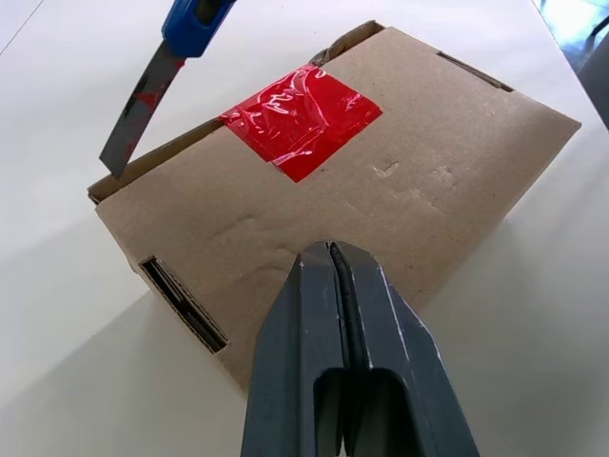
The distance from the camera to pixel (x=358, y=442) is 6.3 centimetres.
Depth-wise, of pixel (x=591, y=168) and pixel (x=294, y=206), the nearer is pixel (x=294, y=206).
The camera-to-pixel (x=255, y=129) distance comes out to 12.6 centimetres.
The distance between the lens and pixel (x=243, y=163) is 11.9 centimetres.
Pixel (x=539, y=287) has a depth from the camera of 14.5 centimetres.
